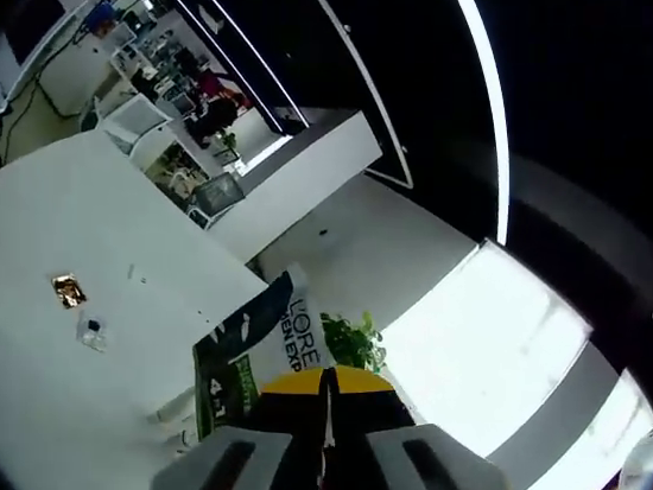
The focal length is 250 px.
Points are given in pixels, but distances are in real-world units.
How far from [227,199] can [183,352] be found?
187.7cm

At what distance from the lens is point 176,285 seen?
0.619 m

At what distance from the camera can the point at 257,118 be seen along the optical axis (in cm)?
490.5

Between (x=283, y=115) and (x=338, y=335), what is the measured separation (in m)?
5.278

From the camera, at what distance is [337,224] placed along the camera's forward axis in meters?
3.798

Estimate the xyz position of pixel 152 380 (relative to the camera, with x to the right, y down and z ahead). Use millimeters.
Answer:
(-319, 245, 325)

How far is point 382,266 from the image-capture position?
302.2 centimetres

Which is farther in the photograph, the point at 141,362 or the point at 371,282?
the point at 371,282

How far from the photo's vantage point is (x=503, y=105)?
1107 mm

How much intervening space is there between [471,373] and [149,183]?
2752 mm

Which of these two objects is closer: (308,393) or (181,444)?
(308,393)

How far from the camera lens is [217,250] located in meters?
1.090

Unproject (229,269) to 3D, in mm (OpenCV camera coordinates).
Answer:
(-434, 110, 1063)

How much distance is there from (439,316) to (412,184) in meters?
1.964

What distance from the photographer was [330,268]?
3.346m

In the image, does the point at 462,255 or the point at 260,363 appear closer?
the point at 260,363

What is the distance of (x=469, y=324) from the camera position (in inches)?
84.12

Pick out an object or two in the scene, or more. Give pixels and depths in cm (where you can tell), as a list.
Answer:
- white table (23,370)
- potted plant (349,339): 102.3 cm
- flat skincare packet (258,344): 14.3 cm
